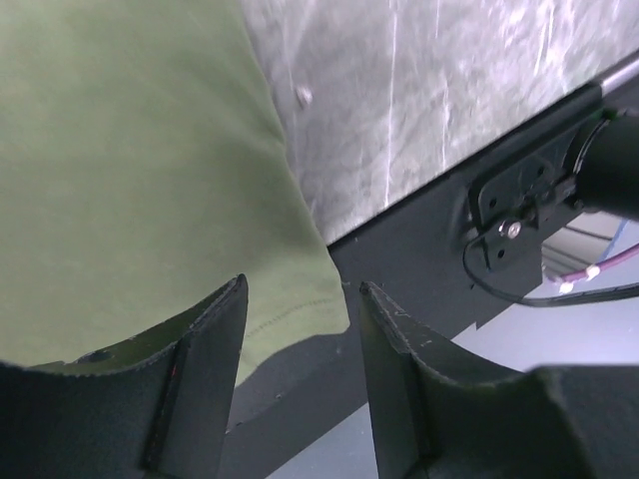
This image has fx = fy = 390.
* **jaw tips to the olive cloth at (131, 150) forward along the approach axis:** 4.2 cm
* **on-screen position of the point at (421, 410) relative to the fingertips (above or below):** below
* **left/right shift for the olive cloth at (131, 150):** 6.8 cm to the left
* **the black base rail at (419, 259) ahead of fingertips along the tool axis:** 6.1 cm
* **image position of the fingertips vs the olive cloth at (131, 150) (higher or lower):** lower
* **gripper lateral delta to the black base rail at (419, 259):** 6.7 cm to the right
